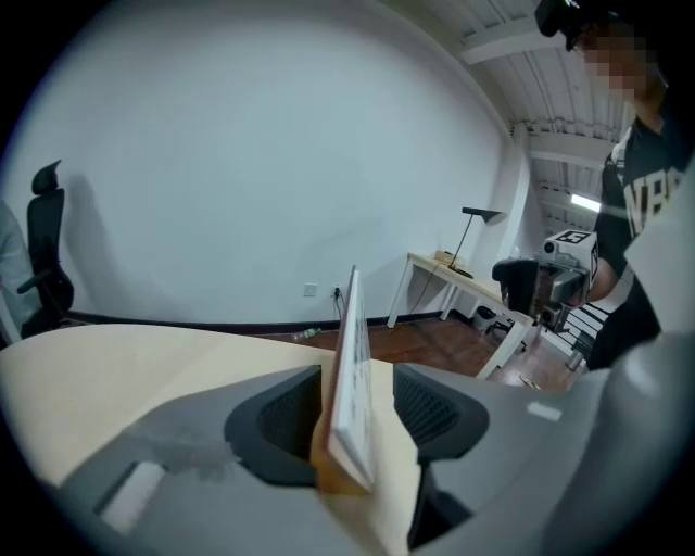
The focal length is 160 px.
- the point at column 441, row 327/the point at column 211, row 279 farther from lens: the point at column 441, row 327
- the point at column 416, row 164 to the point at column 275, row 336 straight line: 162.0 cm
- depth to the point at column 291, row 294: 106.9 cm
